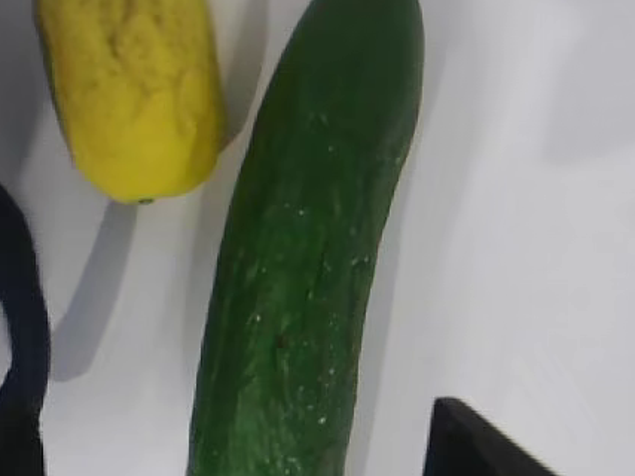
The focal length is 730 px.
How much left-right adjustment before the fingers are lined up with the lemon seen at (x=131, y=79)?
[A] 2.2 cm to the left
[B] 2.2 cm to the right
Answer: [A] 2.2 cm to the left
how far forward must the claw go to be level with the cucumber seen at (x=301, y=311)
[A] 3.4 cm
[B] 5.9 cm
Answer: [B] 5.9 cm
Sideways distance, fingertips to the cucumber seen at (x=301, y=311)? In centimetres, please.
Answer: 1.8 cm to the right
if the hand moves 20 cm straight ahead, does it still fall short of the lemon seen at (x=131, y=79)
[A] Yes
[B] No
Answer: [B] No
